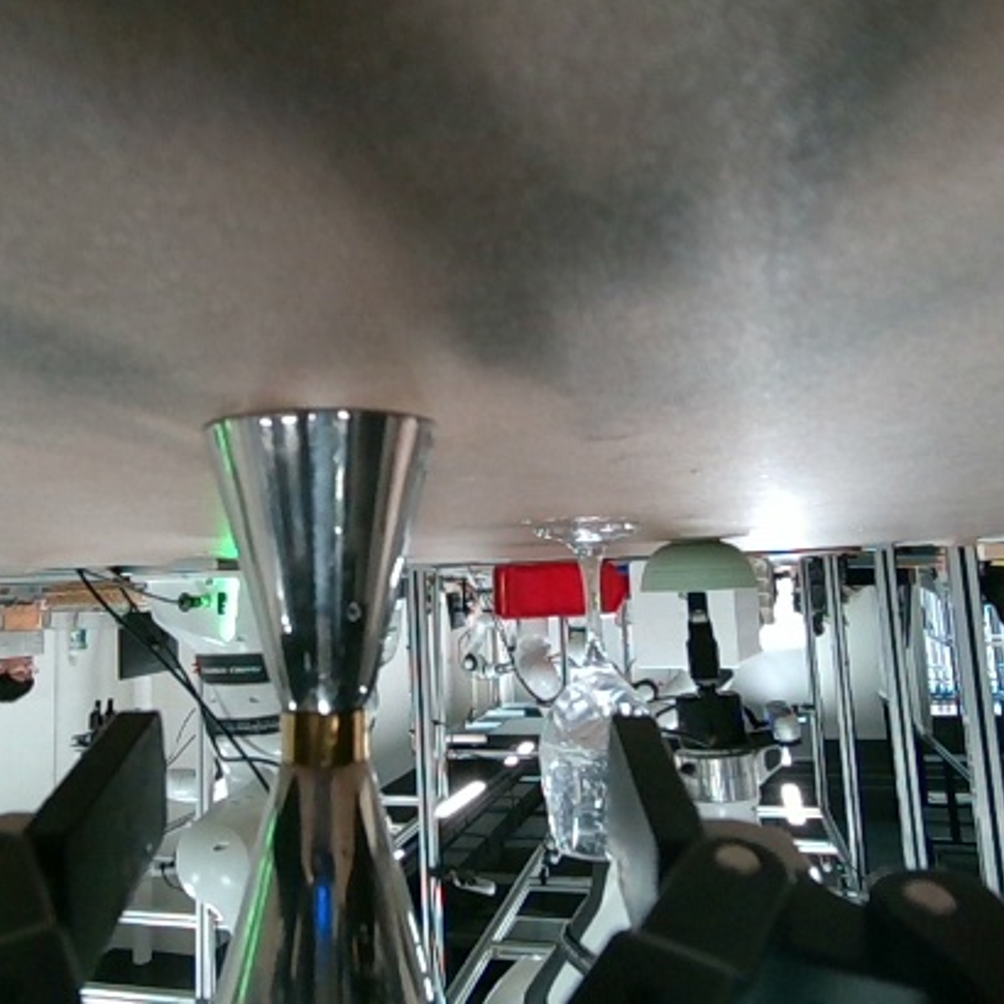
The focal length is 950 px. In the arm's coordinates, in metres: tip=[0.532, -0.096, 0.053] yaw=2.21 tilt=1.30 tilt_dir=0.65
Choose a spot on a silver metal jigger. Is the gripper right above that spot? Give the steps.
Silver metal jigger: at (319, 483)
Going straight down, the gripper lands at: (369, 486)
Error right in the picture ≈ -0.006 m
Error up in the picture ≈ 0.022 m
Picture right, in the arm's axes = (cos(yaw), sin(yaw)) = (cos(2.21), sin(2.21)) = (-0.597, 0.803)
Picture up, in the arm's axes = (-sin(yaw), cos(yaw)) = (-0.803, -0.597)
Move = error right * picture right + error up * picture up = -0.006 * (-0.597, 0.803) + 0.022 * (-0.803, -0.597) = (-0.014, -0.018) m
New position = tip + move = (0.532, -0.096) + (-0.014, -0.018) = (0.518, -0.114) m
Distance to move = sqrt((-0.014)^2 + (-0.018)^2) = 0.023 m
Lined up (within 0.02 m)? 0.023 >= 0.02, so no
